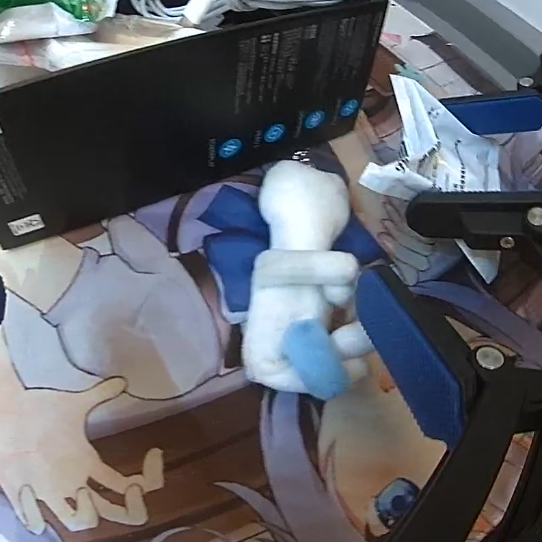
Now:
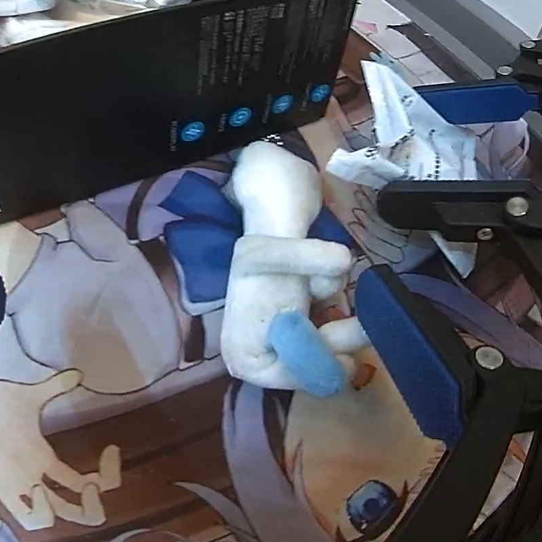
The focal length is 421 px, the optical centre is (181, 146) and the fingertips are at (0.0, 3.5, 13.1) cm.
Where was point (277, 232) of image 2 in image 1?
[297, 246]
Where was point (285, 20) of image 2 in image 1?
[317, 40]
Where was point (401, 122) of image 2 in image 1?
[428, 134]
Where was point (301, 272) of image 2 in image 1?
[315, 282]
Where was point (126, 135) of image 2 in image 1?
[167, 153]
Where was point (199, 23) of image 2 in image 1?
[237, 47]
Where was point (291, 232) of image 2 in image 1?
[312, 244]
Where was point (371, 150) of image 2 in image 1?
[401, 164]
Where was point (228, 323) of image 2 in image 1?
[249, 332]
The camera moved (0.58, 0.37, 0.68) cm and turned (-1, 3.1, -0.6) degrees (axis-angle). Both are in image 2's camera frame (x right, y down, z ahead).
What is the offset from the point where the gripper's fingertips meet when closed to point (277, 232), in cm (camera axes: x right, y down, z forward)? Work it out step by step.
Match in image 1: (297, 246)
Lens distortion: small
Corrected for the turn = (297, 246) rotated by (1, -3.1, 0.6) degrees = (271, 238)
Parallax in x = 271 - 277 = -6 px, too small to triangulate
Depth by eye ≈ 13.1 cm
Right of the camera ≈ 3.1 cm
Down from the camera ≈ 2.8 cm
From the fingertips = (right, down, depth) - fingertips = (3.1, 2.8, 13.1) - (0.0, 3.5, 13.1) = (3.1, -0.7, 0.0) cm
Would the fingertips close on that exact spot? maybe
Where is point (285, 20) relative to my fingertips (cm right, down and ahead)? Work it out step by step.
Match in image 1: (317, 40)
Lens distortion: too large to triangulate
Depth by eye ≈ 14.3 cm
Right of the camera ≈ 3.7 cm
Down from the camera ≈ -4.5 cm
From the fingertips = (right, down, depth) - fingertips = (3.7, -4.5, 14.3) - (0.0, 3.5, 13.1) = (3.7, -8.0, 1.2) cm
Would the fingertips close on that exact spot? no
